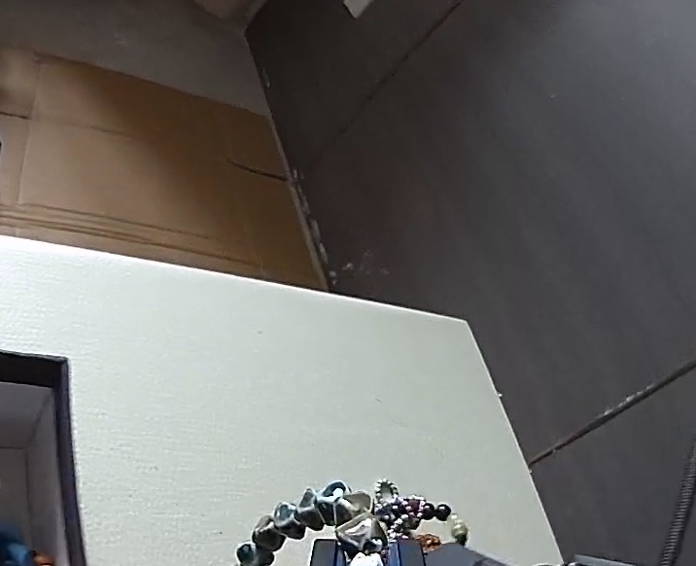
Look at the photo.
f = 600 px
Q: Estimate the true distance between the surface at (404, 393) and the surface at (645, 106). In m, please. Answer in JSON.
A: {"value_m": 0.589}
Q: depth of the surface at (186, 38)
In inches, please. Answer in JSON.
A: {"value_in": 56.1}
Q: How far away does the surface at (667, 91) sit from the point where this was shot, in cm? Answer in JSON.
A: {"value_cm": 66.9}
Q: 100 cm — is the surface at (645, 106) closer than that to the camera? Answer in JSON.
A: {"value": true}
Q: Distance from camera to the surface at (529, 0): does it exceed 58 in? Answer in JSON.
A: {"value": false}
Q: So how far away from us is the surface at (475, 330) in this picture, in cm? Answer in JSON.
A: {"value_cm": 83.7}
